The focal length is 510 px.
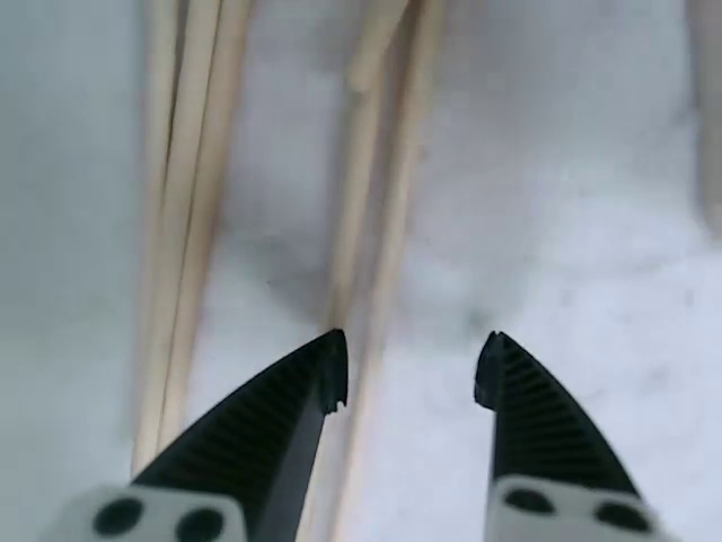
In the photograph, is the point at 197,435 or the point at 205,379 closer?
the point at 197,435

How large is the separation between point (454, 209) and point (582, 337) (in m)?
0.055

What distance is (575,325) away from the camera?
0.479 feet

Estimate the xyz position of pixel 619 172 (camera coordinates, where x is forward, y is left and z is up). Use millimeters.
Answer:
(130, -63, 25)

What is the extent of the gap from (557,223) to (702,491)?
0.375 feet

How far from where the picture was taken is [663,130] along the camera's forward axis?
0.417 ft

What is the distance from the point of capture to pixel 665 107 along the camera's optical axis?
125 mm

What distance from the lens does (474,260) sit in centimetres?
13.7

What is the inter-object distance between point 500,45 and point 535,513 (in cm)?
9.8

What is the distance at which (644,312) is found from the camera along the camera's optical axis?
145 mm

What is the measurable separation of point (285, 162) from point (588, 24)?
7.8 cm

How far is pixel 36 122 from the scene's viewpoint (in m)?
0.121

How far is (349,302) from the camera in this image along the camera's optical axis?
0.140 m

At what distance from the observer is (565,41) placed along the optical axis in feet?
0.390

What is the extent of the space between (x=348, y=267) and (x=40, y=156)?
80 millimetres

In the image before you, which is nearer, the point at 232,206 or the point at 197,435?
the point at 197,435

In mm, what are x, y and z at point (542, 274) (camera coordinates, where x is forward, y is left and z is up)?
(140, -46, -1)

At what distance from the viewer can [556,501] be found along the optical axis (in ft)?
0.245

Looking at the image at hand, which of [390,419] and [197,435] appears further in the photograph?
[390,419]

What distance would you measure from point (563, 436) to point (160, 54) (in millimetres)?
116

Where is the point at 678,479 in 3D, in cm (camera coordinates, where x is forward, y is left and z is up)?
(16.9, -10.1, -6.9)
